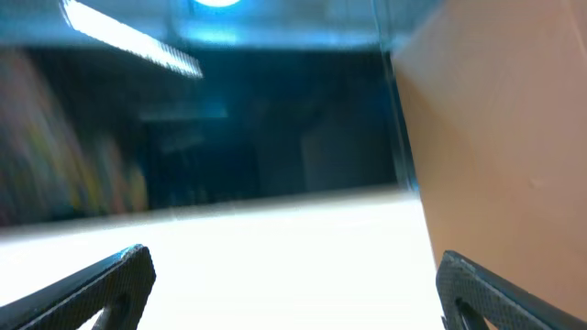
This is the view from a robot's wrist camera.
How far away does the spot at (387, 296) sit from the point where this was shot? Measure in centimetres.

70.1 centimetres

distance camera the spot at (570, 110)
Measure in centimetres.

43.1 centimetres

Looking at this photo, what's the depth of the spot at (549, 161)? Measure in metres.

0.466 metres

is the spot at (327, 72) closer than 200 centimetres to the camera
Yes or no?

Yes

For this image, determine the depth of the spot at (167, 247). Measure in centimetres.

60.2 centimetres

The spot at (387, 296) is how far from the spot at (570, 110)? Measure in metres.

0.509 metres

